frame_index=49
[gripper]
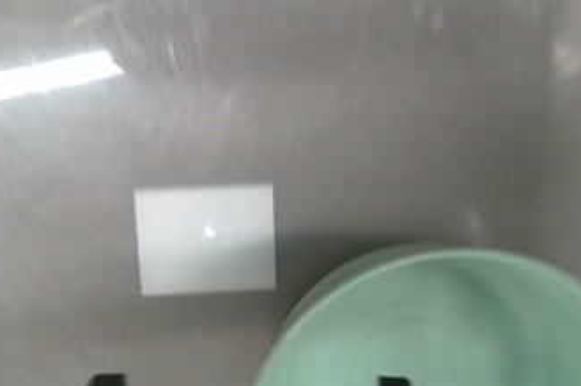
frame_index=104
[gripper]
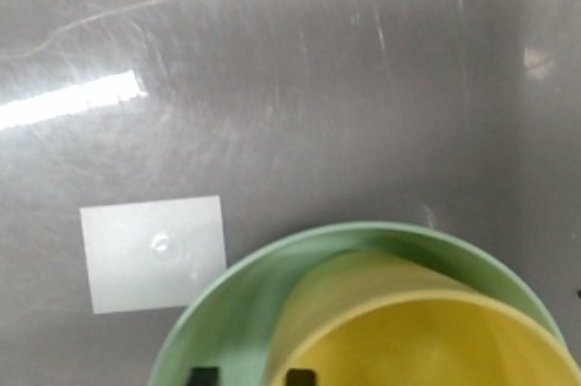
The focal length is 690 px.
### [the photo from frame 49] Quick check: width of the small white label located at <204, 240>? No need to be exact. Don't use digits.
Forty-six millimetres

